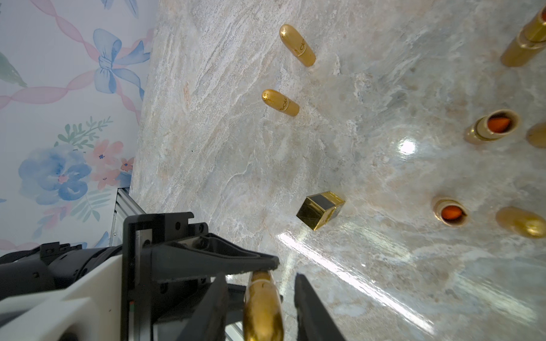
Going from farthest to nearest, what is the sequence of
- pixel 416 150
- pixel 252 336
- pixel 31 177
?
pixel 31 177, pixel 416 150, pixel 252 336

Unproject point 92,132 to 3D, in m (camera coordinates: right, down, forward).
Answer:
(-0.483, -0.094, 0.515)

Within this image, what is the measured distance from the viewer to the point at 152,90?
20.08 inches

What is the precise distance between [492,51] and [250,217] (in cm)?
32.1

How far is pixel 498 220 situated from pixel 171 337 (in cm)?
26.8

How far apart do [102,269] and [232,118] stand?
11.18 inches

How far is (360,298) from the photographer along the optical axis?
0.242 m

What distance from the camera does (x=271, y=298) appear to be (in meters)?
0.094

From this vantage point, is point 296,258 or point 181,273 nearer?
point 181,273

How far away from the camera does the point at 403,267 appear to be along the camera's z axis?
22.0 cm

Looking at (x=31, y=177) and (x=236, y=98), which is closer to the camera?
(x=236, y=98)

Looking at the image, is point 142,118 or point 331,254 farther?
point 142,118

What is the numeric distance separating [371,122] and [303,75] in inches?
4.38

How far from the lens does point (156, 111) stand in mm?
498

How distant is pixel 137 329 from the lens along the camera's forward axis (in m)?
0.120

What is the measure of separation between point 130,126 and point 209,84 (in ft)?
1.183

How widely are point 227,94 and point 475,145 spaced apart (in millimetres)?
335

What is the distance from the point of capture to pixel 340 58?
10.13 inches

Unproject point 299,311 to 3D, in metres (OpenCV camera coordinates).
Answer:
(0.011, 0.055, 0.085)

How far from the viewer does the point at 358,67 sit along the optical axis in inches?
9.67

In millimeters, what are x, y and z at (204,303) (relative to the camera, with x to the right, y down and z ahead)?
(-25, 46, 74)

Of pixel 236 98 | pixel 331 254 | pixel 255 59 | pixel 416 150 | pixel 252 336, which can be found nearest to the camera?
pixel 252 336

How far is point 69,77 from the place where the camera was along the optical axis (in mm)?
450
